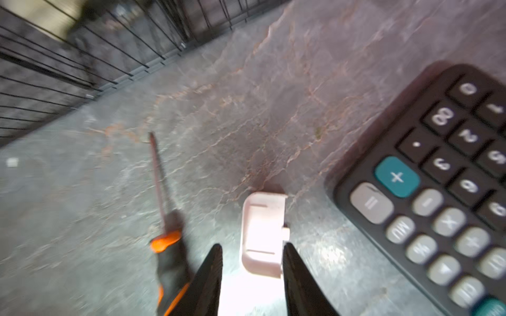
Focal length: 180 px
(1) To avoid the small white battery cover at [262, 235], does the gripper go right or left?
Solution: Left
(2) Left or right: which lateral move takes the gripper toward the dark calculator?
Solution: Right
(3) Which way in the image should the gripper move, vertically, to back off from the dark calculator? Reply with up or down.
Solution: Down
